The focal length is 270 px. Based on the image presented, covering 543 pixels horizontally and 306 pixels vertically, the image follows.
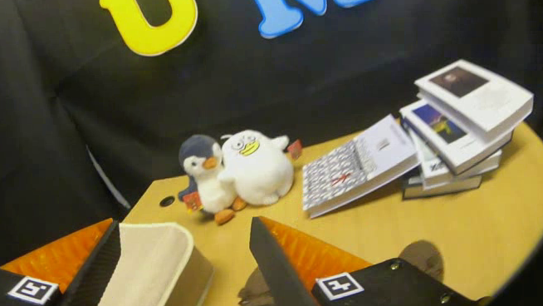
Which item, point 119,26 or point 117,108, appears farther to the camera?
point 117,108

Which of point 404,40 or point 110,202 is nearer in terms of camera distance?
point 404,40

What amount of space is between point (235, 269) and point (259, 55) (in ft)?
1.84

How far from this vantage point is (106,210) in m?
1.04

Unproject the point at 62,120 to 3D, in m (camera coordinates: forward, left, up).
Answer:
(0.887, 0.861, 0.135)

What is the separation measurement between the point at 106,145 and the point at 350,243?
98.4cm

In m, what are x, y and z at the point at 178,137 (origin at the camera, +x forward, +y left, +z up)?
(0.857, 0.302, 0.055)

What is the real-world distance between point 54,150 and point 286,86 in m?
0.94

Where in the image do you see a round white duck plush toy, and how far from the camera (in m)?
(260, 168), 0.614 m

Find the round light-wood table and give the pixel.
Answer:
(477, 220)

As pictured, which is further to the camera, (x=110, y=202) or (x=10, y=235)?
(x=110, y=202)

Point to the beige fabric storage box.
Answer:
[155, 283]

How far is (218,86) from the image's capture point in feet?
2.33

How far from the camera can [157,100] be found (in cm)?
77.8

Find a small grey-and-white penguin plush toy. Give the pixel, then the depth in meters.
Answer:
(205, 179), 0.620 meters

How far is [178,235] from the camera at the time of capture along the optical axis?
41.6 cm

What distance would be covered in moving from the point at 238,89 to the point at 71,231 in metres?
0.92

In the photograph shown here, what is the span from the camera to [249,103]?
72.9cm

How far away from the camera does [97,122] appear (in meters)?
0.90

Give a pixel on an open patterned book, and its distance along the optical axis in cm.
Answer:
[357, 166], 55.5 cm

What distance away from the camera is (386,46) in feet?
1.84

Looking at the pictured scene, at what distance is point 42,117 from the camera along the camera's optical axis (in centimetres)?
80.1
